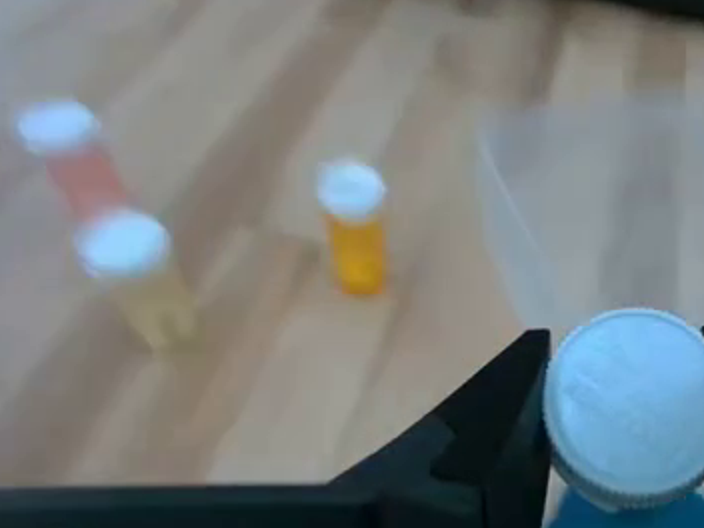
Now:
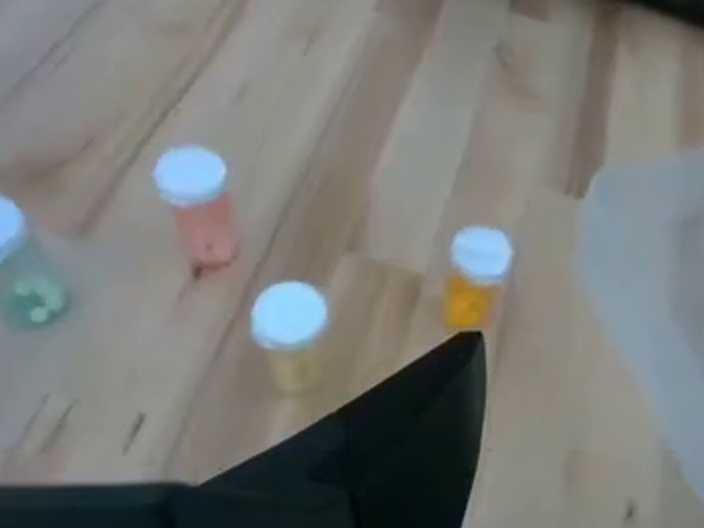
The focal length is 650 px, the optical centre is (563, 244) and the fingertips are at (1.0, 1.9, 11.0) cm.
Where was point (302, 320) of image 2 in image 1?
[134, 249]
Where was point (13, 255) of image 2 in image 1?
out of view
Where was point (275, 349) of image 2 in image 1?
[104, 278]
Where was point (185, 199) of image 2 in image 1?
[45, 148]
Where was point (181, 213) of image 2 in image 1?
[50, 167]
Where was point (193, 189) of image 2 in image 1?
[54, 138]
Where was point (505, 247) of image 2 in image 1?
[376, 183]
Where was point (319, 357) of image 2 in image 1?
[193, 312]
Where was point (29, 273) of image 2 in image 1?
out of view
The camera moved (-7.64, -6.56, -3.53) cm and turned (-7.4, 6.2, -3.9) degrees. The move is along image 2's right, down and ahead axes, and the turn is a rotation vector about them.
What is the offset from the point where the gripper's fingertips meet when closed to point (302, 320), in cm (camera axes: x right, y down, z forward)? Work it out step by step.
In image 1: (134, 249)
Lens distortion: small
With the camera's turn undone = (134, 249) rotated by (7.4, -6.2, 3.9) degrees = (23, 127)
Disparity in x = 23 - 302 = -279 px
Pixels from centre = 23 - 563 = -540 px
Depth = (focal length * move right - pixels from centre * move ahead) / disparity = (650 * (-7.64) - (-540) * (-3.53)) / (-279) = (-4966 - 1906.2) / (-279) = -6872.2 / (-279) = 24.6 cm
Right of the camera = (x - centre x) * depth / focal length = (302 - 563) * 24.6 / 650 = -9.9 cm
Down from the camera = (y - centre y) * depth / focal length = (320 - 244) * 24.6 / 650 = 2.9 cm
Offset = (right, down, depth) - fingertips = (-9.9, 2.9, 24.6) - (1.0, 1.9, 11.0) = (-10.9, 1.0, 13.6) cm
Is that point where the fingertips would close? no
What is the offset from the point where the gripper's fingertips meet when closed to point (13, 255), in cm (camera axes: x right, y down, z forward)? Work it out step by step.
In image 1: out of view, so can't triangulate
Estimated depth ~ 23.5 cm
Right of the camera ~ -20.2 cm
Down from the camera ~ 0.4 cm
Offset = (right, down, depth) - fingertips = (-20.2, 0.4, 23.5) - (1.0, 1.9, 11.0) = (-21.2, -1.5, 12.5) cm
Is that point where the fingertips would close? no
